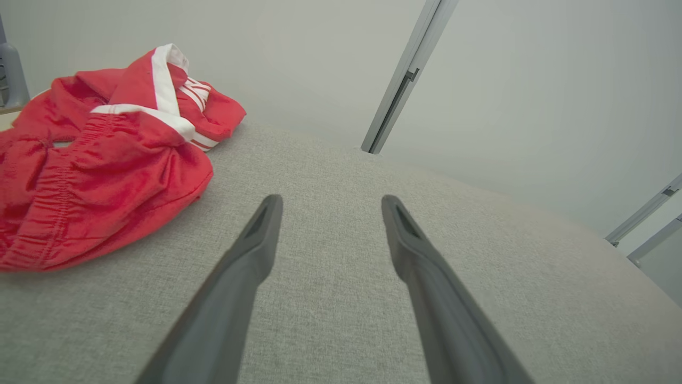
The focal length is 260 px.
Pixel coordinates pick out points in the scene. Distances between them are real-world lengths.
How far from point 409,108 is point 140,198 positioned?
682 millimetres

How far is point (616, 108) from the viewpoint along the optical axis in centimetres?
71.6

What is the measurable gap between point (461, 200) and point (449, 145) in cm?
40.4

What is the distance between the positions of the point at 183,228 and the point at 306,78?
55.0 centimetres

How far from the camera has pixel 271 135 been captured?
1.323 ft

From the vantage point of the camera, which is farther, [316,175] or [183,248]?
[316,175]

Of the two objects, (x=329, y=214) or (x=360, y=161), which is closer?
(x=329, y=214)

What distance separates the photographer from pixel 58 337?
0.140m

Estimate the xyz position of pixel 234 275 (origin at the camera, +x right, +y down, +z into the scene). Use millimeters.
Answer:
(-28, 24, 69)

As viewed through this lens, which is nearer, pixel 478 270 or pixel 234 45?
pixel 478 270

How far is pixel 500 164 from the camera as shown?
2.695 feet

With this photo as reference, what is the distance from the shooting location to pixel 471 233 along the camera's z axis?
35.5cm

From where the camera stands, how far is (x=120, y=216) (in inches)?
6.52

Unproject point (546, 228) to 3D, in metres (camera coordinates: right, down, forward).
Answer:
(0.379, 0.082, 0.471)

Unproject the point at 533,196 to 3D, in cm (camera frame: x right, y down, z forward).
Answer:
(66.7, 4.0, 88.9)

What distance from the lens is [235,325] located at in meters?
0.063

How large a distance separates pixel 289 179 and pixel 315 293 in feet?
0.487

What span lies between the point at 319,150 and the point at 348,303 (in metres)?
0.256

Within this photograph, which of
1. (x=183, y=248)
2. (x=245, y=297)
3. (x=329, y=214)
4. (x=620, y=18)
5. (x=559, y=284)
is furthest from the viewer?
(x=620, y=18)

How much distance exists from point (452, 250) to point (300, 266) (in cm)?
18.9

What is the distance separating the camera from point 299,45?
0.627 m

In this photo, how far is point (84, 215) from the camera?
0.521 feet

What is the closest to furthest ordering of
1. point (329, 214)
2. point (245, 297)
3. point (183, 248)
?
point (245, 297), point (183, 248), point (329, 214)
